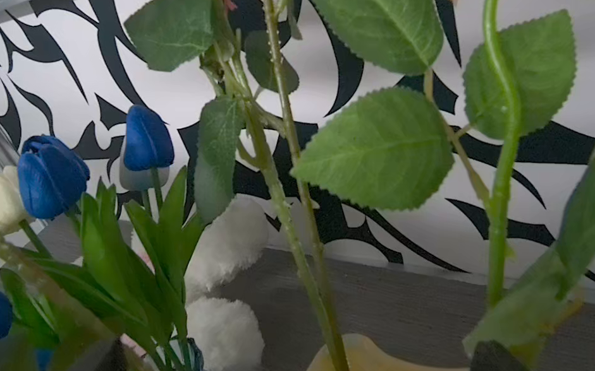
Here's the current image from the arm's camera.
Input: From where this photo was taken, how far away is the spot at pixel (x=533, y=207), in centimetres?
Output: 41.5 centimetres.
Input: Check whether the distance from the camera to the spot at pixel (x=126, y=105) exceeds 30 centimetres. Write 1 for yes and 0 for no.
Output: 1
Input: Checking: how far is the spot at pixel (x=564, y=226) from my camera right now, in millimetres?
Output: Looks like 117 millimetres.
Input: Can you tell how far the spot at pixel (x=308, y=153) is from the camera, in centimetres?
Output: Approximately 11.1 centimetres.
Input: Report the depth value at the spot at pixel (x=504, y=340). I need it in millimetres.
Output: It's about 127 millimetres away.
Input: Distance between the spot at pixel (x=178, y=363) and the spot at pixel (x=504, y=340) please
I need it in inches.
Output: About 10.4 inches, straight-line.
